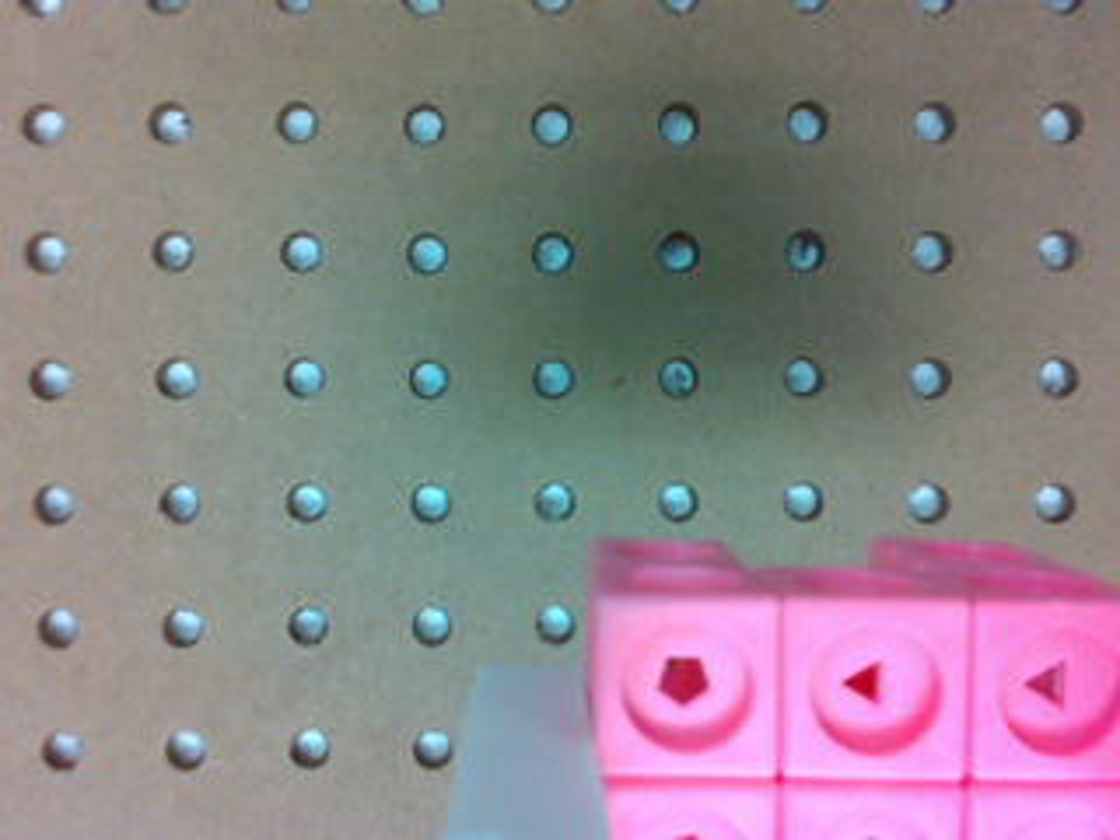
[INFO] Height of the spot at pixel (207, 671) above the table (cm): 0.0
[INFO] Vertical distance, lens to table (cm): 21.7
